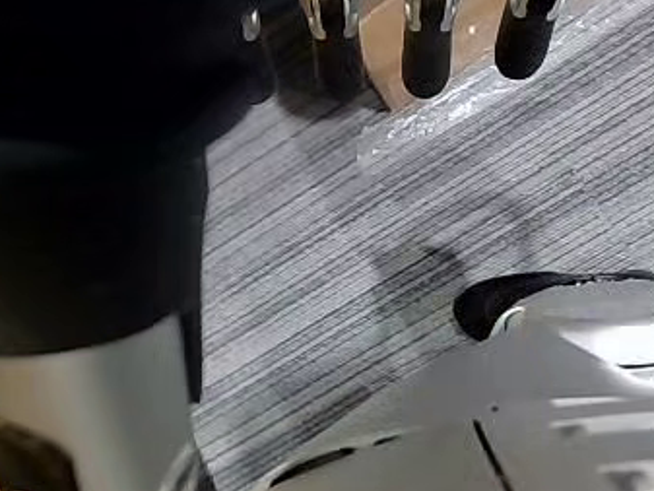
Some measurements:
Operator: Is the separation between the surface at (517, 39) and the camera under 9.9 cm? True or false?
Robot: False
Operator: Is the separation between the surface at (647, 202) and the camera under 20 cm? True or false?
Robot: False
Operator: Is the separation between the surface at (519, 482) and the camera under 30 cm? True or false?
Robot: True
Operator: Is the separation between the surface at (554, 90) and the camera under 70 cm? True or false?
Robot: True
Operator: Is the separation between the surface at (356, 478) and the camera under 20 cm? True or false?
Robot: True
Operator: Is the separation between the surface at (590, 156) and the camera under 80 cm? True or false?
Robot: True
